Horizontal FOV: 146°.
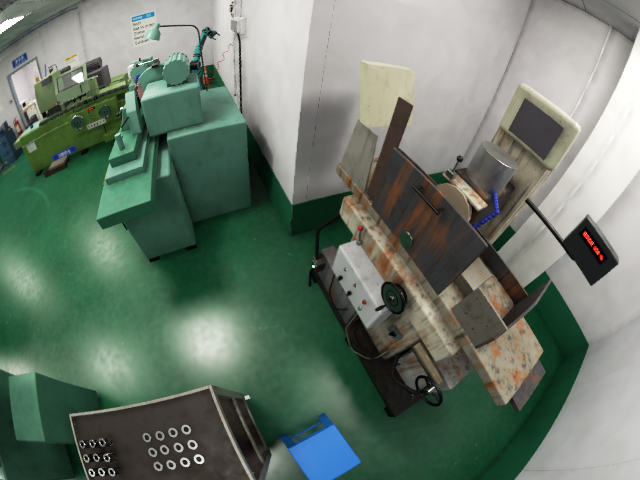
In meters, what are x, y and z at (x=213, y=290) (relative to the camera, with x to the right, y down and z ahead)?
(-0.863, 0.409, 1.879)

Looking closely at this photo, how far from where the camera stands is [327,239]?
2351mm

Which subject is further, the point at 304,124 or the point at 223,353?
the point at 223,353

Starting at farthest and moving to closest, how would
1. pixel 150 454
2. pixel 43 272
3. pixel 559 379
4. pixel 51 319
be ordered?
pixel 43 272 > pixel 559 379 > pixel 51 319 > pixel 150 454

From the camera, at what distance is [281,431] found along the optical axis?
1316 mm

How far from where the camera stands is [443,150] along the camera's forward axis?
2347 mm

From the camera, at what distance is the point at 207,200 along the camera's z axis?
2.088 m

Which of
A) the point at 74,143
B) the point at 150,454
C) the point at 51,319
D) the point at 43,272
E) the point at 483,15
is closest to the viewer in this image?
the point at 150,454

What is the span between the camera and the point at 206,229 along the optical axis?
7.328 feet

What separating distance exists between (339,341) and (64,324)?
2.541m

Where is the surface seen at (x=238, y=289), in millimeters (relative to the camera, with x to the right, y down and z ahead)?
(-657, 399, 1921)

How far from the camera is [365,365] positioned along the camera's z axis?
1569 millimetres

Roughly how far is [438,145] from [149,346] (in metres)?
3.174

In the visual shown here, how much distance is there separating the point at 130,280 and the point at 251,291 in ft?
3.801

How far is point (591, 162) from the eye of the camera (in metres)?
1.045

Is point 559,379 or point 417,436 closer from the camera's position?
point 417,436

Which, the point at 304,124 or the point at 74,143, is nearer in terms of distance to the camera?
the point at 304,124

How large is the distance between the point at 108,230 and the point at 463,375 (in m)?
3.324

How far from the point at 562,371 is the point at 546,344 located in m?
0.405

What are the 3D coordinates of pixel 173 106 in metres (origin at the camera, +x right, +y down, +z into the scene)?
(-1.026, -0.935, 1.374)

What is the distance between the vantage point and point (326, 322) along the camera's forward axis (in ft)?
6.092

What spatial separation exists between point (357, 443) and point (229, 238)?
1996mm

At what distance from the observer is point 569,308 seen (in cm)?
168.9
